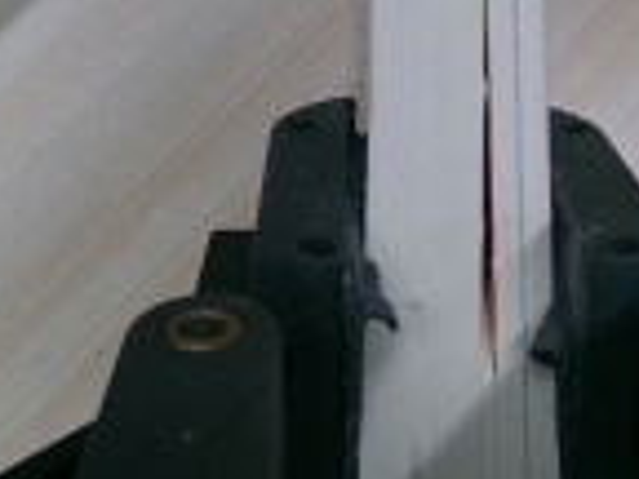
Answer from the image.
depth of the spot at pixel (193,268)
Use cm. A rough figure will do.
20 centimetres from the camera.
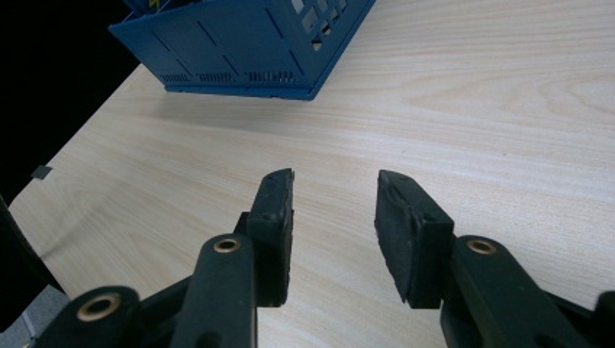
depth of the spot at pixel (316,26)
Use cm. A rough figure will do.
26 centimetres from the camera.
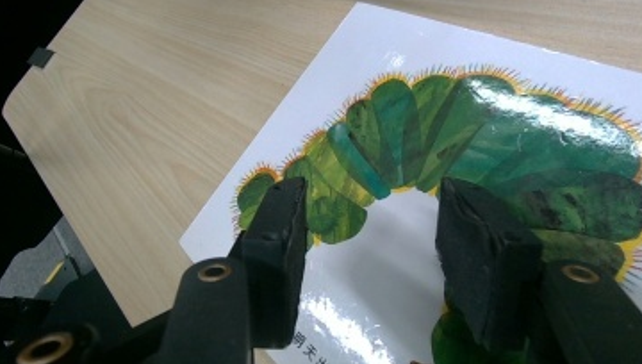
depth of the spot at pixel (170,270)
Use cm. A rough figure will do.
18 centimetres from the camera.
